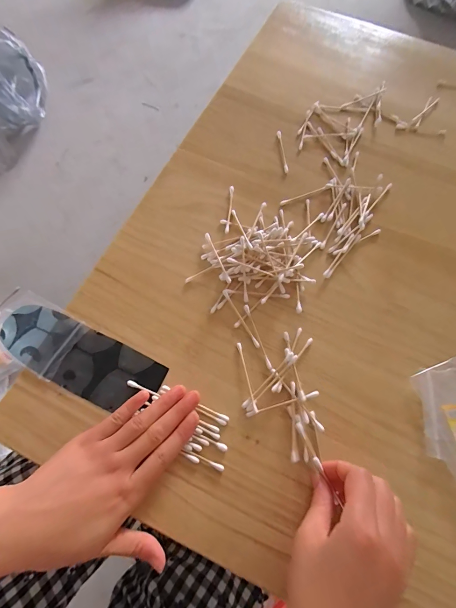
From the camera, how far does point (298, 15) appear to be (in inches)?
19.68

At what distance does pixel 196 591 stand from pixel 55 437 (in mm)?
195

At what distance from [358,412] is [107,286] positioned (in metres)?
0.284

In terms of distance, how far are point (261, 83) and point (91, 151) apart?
0.762m

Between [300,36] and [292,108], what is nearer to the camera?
[292,108]

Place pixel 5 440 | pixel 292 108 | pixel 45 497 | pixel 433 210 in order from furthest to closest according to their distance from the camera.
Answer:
pixel 292 108, pixel 433 210, pixel 5 440, pixel 45 497

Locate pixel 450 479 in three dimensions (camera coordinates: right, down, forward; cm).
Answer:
(19.9, 15.7, 28.2)

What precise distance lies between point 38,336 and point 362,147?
1.463 ft

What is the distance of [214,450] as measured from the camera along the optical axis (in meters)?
0.284

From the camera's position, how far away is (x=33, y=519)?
219 millimetres

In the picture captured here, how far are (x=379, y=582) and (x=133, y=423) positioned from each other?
205 mm

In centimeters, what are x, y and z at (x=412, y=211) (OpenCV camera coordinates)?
(22.7, -11.4, 38.9)

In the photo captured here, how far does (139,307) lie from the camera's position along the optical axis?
0.330 metres

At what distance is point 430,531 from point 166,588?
24.4 centimetres

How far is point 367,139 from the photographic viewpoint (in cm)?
41.8

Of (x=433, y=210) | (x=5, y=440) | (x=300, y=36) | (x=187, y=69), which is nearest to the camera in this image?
(x=5, y=440)

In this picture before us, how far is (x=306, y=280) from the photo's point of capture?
334mm

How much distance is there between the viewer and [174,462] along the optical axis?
27.9cm

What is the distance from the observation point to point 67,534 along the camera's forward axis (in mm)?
226

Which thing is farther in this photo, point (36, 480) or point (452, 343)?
point (452, 343)

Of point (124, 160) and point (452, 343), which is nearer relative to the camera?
point (452, 343)

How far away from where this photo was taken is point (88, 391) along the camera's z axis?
0.297m

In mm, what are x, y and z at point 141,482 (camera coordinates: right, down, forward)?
(-71, 147, 260)
